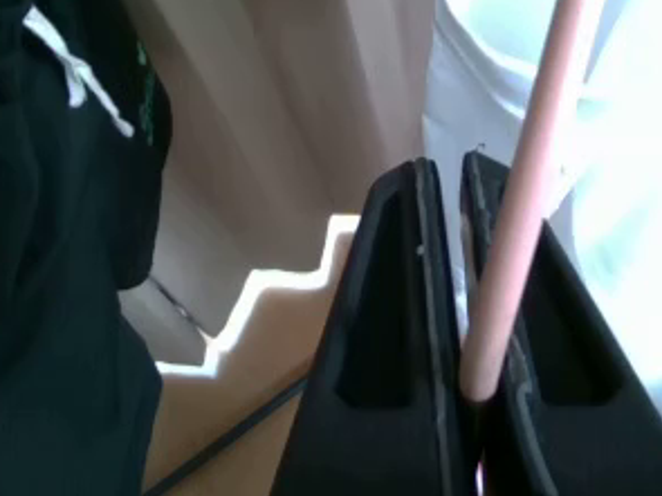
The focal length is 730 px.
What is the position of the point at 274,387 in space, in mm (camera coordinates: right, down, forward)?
(-91, 235, 1255)

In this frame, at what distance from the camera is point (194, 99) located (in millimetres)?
910

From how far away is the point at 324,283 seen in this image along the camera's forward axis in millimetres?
1341

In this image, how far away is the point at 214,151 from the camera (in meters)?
1.002

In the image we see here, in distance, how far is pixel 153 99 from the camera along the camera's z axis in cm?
74.1

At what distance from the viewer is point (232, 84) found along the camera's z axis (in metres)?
0.928

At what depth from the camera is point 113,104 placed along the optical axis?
64.1cm

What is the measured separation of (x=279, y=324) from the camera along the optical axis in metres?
1.317

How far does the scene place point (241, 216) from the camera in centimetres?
114.2

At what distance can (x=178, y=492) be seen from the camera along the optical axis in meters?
1.197

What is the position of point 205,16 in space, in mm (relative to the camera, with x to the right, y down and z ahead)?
(-140, -263, 830)

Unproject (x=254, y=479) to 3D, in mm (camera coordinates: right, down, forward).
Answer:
(-117, 367, 1183)

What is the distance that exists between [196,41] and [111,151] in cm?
27.1
